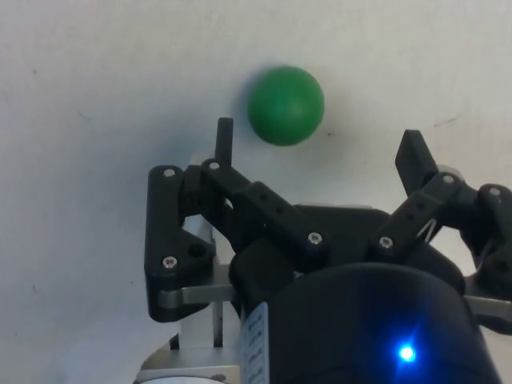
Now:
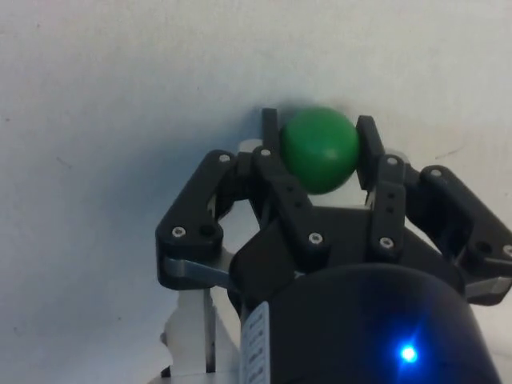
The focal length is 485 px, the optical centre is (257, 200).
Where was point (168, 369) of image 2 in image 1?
[176, 338]
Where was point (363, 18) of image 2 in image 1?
out of view
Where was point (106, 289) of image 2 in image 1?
[119, 250]
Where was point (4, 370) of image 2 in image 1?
[22, 329]
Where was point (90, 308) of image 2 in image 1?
[104, 269]
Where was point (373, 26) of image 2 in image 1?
out of view
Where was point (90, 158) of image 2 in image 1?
[106, 114]
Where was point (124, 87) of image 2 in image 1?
[138, 45]
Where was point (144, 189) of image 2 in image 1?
[155, 148]
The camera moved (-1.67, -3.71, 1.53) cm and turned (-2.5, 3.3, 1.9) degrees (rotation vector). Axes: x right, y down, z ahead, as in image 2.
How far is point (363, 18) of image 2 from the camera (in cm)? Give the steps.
In image 1: out of view, so can't triangulate
Depth ≈ 23.3 cm
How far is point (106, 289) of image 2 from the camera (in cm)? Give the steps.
In image 1: (119, 250)
Lens distortion: small
Corrected for the turn = (119, 250) rotated by (2.5, -3.3, -1.9) degrees = (90, 234)
Disparity in y = 234 − 289 = -55 px
Pixels from centre = 234 − 200 = 34 px
Depth = (focal length × move down − pixels from centre × move ahead) ÷ disparity = (485 × (-3.71) − 34 × 1.53) ÷ (-55) = (-1799.35 − 52.02) ÷ (-55) = -1851.37 ÷ (-55) = 33.7 cm
